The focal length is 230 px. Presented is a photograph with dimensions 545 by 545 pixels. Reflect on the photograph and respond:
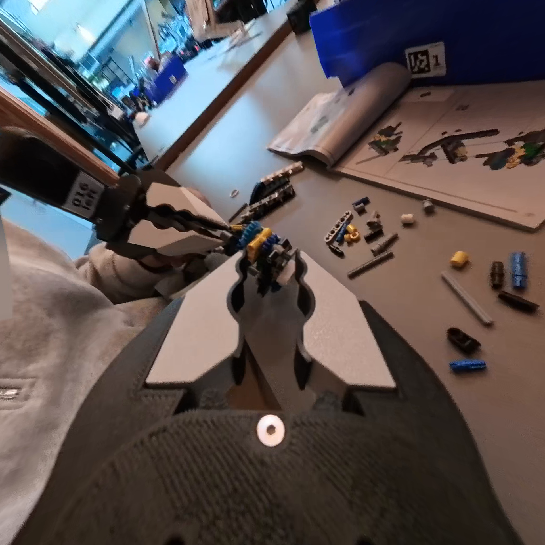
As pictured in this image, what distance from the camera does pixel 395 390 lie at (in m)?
0.06

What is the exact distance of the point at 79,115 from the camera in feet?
2.01

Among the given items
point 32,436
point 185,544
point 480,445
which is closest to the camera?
point 185,544

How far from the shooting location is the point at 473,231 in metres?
0.16

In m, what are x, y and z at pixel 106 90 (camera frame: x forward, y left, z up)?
(4.161, 3.024, 3.303)

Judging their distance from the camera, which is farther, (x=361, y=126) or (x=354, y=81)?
(x=354, y=81)

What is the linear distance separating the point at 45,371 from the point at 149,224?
0.14m

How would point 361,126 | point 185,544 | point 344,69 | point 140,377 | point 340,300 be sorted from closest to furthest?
1. point 185,544
2. point 140,377
3. point 340,300
4. point 361,126
5. point 344,69

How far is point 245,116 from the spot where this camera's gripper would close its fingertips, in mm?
537

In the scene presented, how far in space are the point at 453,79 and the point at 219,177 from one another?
369 mm

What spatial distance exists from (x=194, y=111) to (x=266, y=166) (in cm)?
57.9

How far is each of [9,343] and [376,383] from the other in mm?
252

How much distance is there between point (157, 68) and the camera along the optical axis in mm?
1782

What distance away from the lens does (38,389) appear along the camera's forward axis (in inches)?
6.73

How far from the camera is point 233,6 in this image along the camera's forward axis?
308.8 cm

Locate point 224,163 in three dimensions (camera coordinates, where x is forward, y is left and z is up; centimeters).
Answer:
(48.1, 10.1, 22.8)

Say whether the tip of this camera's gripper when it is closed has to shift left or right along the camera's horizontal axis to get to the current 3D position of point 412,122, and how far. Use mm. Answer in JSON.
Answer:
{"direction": "right", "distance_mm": 145}

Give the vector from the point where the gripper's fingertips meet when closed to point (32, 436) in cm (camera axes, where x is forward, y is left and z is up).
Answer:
(0.1, 16.1, -12.5)

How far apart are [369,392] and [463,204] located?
0.18 meters

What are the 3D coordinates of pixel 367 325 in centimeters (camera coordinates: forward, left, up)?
(8.1, -3.4, -1.9)

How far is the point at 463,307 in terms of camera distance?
0.471ft

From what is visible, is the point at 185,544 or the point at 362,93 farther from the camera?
the point at 362,93

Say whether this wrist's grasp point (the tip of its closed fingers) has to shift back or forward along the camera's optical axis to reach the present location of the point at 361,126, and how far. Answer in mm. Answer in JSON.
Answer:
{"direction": "forward", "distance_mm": 107}

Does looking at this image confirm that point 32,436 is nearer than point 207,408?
No

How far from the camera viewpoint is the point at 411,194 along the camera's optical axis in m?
0.20

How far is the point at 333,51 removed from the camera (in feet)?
0.97

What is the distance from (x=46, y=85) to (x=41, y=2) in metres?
5.81
